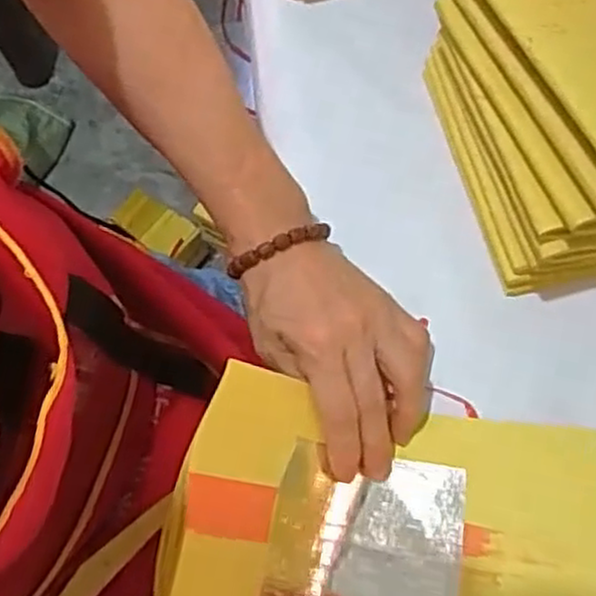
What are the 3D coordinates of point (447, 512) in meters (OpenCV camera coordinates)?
(0.078, 0.110, 0.375)

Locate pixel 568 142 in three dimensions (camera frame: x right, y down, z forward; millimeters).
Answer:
(128, -74, 330)

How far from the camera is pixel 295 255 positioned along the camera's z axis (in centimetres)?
37.6

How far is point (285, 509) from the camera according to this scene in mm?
350

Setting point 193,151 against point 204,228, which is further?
point 204,228

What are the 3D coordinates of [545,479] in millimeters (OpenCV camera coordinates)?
(128, 93, 373)

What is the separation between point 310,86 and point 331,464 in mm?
270

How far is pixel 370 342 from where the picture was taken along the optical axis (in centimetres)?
35.7

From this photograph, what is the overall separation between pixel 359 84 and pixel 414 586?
12.61 inches

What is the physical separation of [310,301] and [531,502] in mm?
154

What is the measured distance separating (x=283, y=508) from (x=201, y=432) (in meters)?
0.063

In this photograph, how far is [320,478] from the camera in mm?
365

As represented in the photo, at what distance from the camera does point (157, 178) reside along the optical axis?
1484 millimetres

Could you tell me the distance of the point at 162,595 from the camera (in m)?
0.306

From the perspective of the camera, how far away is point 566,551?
1.176 ft

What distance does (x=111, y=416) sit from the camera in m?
0.453

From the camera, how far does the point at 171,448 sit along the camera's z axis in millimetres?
524

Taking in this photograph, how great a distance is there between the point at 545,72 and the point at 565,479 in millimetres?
205

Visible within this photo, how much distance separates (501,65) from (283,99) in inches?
7.26
